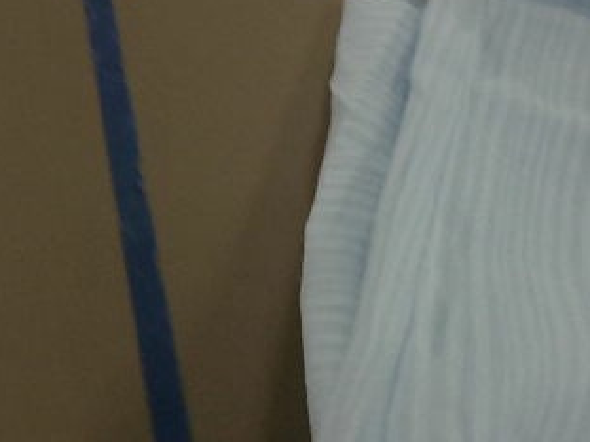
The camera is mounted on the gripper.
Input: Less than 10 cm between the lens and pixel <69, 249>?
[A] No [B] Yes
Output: [A] No
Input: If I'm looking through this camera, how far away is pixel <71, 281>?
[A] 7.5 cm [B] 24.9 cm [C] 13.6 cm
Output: [B] 24.9 cm
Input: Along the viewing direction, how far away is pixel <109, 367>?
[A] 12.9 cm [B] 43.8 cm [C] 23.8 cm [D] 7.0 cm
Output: [C] 23.8 cm
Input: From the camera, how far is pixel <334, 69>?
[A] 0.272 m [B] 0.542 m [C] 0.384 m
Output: [A] 0.272 m
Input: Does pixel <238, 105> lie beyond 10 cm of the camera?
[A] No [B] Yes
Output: [B] Yes
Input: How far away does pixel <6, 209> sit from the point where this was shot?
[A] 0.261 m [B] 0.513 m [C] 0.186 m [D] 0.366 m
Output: [A] 0.261 m
